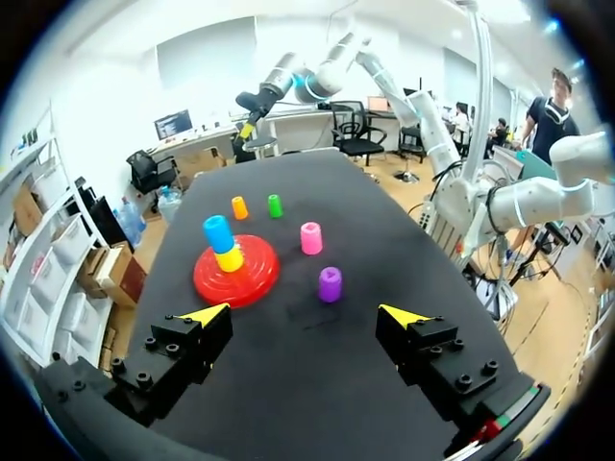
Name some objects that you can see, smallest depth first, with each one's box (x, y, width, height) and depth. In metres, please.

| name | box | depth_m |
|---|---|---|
| purple cylinder | [319, 267, 23, 36] | 0.299 |
| blue cylinder | [203, 215, 31, 40] | 0.301 |
| yellow cylinder | [214, 244, 30, 29] | 0.341 |
| red round base | [193, 235, 87, 73] | 0.353 |
| pink cylinder | [301, 222, 22, 33] | 0.384 |
| green cylinder | [268, 194, 15, 24] | 0.506 |
| orange cylinder | [232, 196, 17, 24] | 0.520 |
| plastic water bottle | [159, 186, 23, 38] | 1.625 |
| cardboard box | [175, 147, 51, 41] | 1.956 |
| computer monitor | [155, 109, 38, 31] | 1.956 |
| black office chair | [331, 101, 56, 65] | 2.275 |
| computer monitor | [368, 97, 21, 14] | 2.433 |

